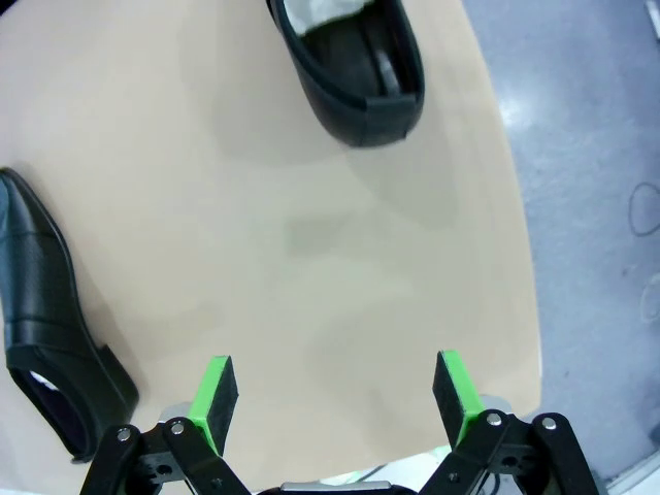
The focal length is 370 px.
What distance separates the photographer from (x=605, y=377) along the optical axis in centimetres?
140.6

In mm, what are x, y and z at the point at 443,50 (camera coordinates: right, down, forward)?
(86, -155, 244)

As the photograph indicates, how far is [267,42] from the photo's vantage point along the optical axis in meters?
0.241

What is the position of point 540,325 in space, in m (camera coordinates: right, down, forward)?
(0.832, 0.273, 1.302)

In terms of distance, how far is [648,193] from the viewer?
115.2cm

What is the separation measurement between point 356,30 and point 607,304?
1641mm

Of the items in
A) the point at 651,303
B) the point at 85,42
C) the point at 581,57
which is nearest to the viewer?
the point at 85,42

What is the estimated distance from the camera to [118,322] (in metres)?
0.303

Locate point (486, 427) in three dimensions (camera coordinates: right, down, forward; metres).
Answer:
(0.042, 0.046, 0.087)

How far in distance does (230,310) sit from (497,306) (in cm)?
22.9

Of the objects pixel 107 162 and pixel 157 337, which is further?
pixel 157 337

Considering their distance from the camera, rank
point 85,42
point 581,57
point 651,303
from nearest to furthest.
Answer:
point 85,42 → point 581,57 → point 651,303

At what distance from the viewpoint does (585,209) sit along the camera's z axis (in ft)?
3.852

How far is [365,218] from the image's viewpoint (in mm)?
281

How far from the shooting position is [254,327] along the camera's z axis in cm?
30.5

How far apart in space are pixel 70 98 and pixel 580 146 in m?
1.447

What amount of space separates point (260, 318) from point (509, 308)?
217 millimetres

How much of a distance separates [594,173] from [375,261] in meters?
1.314

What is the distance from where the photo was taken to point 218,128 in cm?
25.9

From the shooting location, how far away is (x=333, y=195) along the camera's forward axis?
0.903ft

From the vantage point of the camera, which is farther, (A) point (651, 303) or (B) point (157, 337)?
(A) point (651, 303)

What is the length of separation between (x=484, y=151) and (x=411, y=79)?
0.119 m

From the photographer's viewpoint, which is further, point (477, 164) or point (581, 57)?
point (581, 57)
